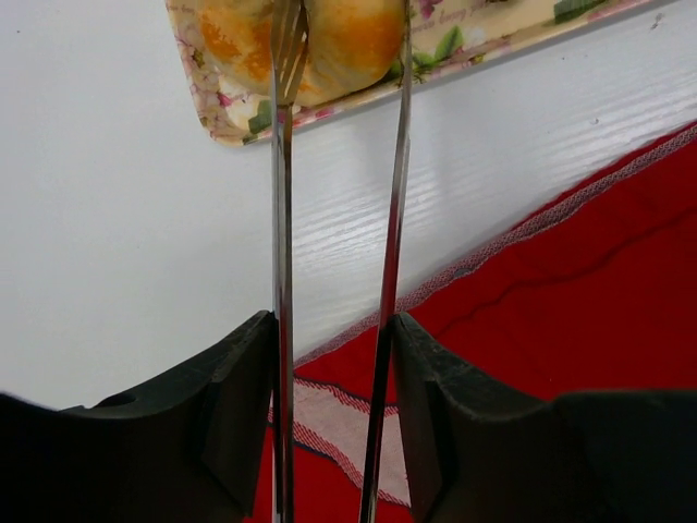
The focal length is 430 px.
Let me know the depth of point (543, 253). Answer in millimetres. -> 193 mm
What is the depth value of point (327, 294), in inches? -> 9.7 in
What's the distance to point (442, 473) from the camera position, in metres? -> 0.062 m
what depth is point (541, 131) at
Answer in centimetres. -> 19.7 cm
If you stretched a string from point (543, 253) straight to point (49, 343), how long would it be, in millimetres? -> 360 mm
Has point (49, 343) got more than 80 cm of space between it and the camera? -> no
